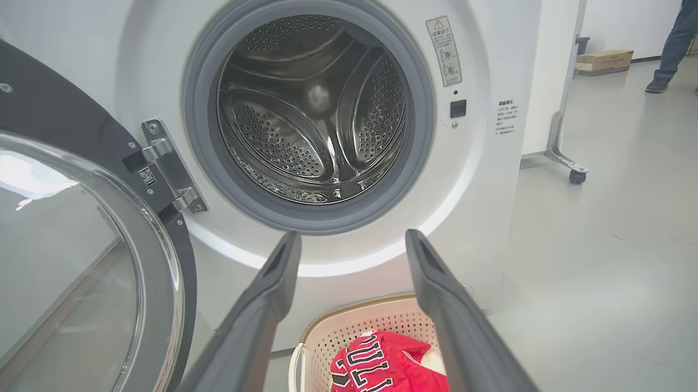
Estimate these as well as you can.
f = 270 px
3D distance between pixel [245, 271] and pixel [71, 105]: 33 centimeters
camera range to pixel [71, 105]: 24 centimeters
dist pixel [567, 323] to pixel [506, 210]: 40 centimeters
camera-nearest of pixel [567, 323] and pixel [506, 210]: Pixel [506, 210]
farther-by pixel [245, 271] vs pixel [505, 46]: 17 centimeters
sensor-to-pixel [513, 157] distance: 39 centimeters
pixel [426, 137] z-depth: 38 centimeters
